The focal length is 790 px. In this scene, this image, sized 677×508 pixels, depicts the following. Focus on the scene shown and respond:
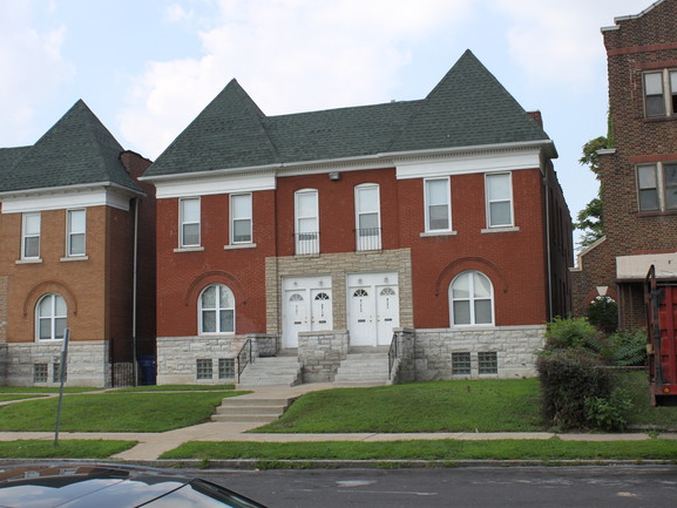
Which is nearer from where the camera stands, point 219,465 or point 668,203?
point 219,465

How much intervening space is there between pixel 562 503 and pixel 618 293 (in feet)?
56.8

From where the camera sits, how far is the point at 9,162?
34813 mm

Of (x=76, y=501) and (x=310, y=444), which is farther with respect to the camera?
(x=310, y=444)

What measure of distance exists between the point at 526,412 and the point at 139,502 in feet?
47.1

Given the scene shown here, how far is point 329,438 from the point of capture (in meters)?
15.6

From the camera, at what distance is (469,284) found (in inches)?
1038

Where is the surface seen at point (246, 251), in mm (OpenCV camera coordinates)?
(-3327, -86, 28827)

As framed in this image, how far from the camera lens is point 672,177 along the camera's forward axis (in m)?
25.5

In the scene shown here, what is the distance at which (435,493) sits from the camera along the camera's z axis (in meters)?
10.5

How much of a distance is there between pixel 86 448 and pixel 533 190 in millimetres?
16513

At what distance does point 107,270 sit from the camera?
1201 inches

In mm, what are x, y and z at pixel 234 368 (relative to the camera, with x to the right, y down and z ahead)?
(-3705, 4081, 28146)

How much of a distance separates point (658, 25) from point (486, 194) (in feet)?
25.7

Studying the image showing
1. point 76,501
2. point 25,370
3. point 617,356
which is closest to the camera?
point 76,501

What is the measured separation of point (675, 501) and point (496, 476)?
2867 mm

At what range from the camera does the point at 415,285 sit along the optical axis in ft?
87.5

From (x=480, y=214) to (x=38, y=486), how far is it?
78.0 ft

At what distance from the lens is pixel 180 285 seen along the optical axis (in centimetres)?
2946

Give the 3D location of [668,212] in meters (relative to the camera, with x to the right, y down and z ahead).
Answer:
(10.63, -1.32, 25.32)

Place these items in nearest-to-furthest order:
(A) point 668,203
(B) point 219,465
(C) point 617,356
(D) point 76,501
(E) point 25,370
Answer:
1. (D) point 76,501
2. (B) point 219,465
3. (C) point 617,356
4. (A) point 668,203
5. (E) point 25,370

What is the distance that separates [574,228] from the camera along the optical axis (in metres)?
55.1

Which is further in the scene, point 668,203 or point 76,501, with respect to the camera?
point 668,203
